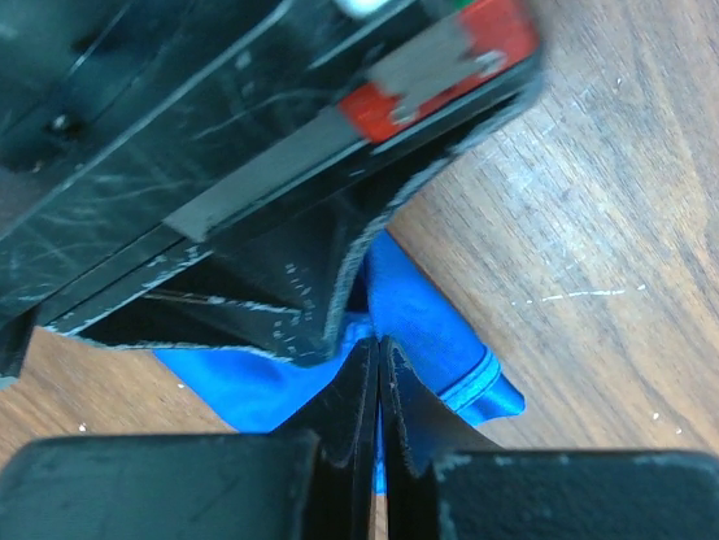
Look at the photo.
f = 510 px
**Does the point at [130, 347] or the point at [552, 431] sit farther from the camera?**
the point at [552, 431]

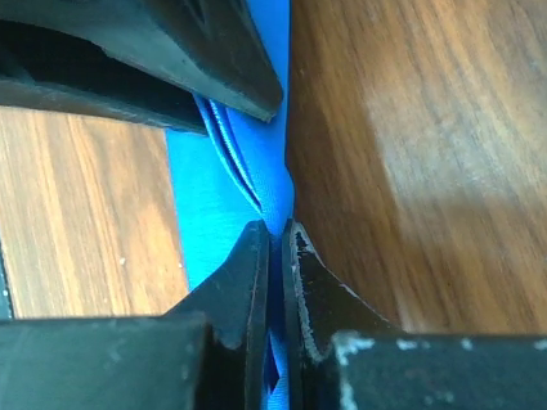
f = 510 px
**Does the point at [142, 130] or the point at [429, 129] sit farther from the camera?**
the point at [142, 130]

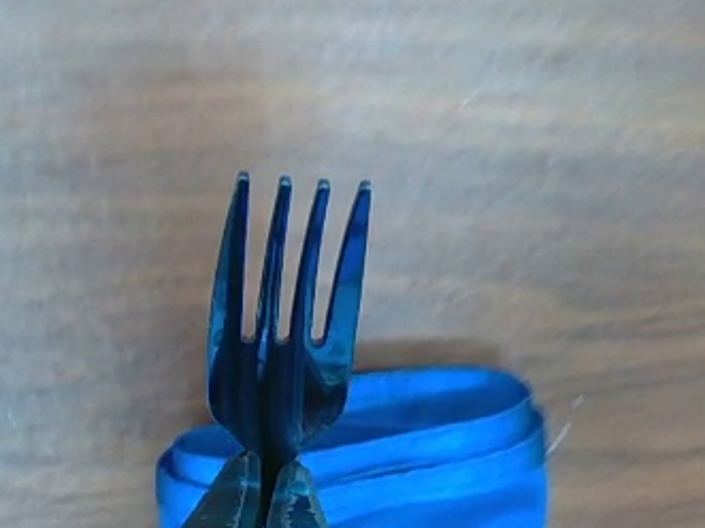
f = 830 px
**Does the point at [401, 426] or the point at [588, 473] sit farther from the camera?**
the point at [588, 473]

